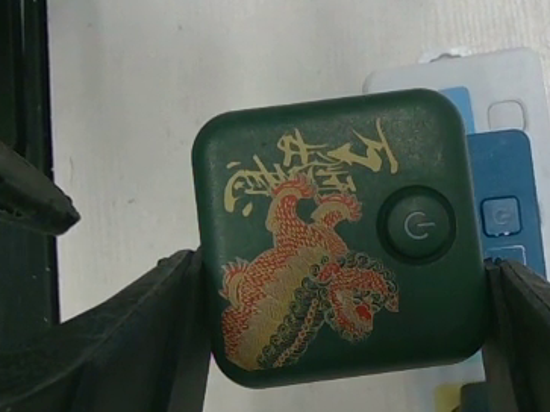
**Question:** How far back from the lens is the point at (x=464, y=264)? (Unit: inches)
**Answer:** 5.0

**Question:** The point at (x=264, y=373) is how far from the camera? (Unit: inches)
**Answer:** 5.1

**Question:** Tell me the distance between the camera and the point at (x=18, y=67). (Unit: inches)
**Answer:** 14.1

